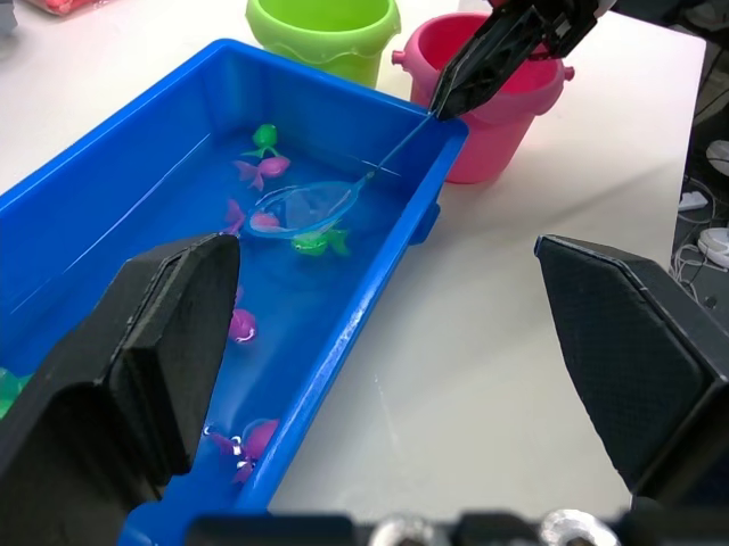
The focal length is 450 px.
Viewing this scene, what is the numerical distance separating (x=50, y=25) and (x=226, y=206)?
1.134ft

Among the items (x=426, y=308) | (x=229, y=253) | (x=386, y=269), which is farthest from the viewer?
(x=426, y=308)

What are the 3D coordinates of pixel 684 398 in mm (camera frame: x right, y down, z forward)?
(43, 17, 58)

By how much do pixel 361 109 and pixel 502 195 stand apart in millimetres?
146

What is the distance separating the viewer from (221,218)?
1.053 feet

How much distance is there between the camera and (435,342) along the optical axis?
0.945 feet

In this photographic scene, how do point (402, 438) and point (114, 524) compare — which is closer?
point (114, 524)

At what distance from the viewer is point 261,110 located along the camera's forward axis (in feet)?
1.111

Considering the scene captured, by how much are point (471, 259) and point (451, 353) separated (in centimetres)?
7.9

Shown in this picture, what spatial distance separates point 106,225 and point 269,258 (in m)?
0.099

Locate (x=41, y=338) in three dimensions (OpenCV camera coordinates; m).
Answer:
(-0.181, 0.040, 0.252)

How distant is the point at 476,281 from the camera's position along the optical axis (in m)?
0.320

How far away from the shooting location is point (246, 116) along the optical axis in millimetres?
341

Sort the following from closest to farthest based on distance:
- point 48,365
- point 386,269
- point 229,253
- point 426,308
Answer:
point 48,365 < point 229,253 < point 386,269 < point 426,308

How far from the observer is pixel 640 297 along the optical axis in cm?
6.6

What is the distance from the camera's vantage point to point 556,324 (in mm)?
92

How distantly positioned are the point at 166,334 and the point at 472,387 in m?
0.242

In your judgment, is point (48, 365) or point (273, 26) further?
point (273, 26)

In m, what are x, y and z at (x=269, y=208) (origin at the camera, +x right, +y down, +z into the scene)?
(-0.066, -0.042, 0.320)

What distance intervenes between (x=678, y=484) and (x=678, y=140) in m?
0.495

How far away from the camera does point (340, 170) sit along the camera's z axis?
0.337 m

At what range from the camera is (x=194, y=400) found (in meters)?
0.070
